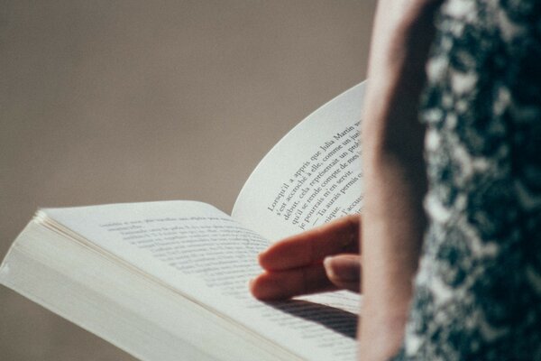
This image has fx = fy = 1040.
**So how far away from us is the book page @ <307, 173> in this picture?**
0.524 metres

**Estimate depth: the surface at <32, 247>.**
0.407 metres

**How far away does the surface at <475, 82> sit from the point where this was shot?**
0.279 metres

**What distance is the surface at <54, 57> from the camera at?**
0.699 metres

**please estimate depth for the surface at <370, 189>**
0.331 metres

